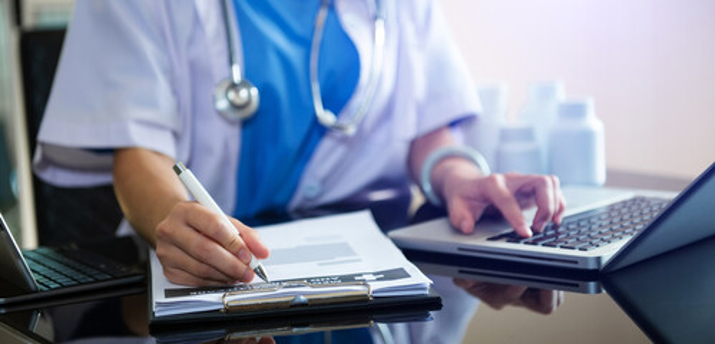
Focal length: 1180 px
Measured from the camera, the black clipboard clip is 89 cm away.
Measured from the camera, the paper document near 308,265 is 99 cm away.
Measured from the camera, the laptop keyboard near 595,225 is 111 cm away.
